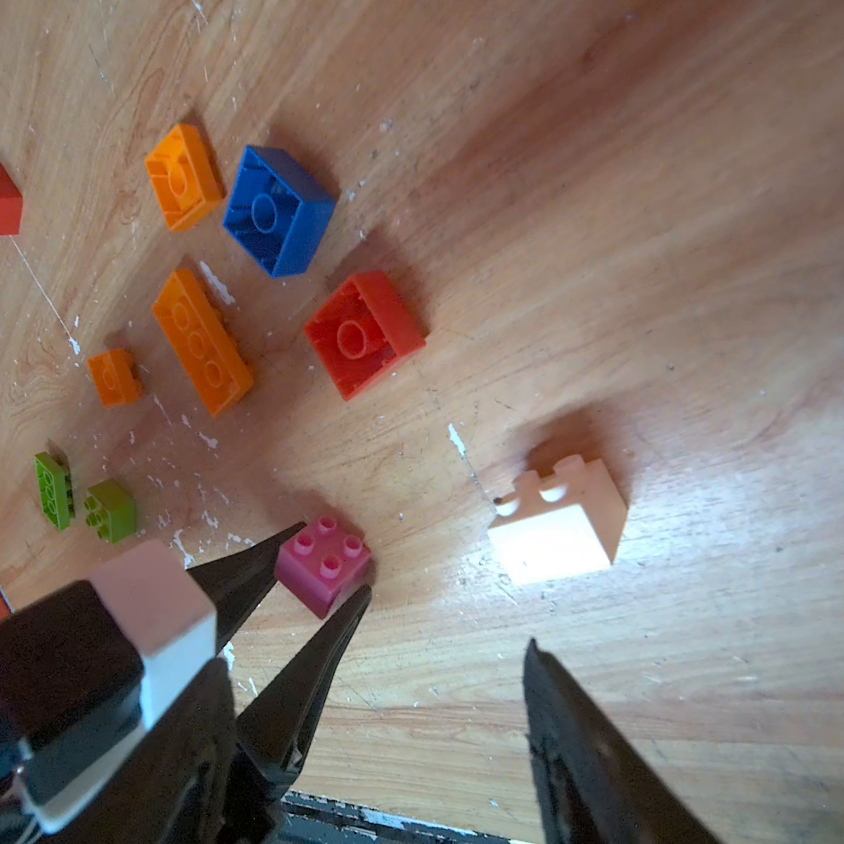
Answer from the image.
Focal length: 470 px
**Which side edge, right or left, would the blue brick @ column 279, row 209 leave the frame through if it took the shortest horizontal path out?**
Left.

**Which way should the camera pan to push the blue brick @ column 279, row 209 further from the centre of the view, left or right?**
Right.

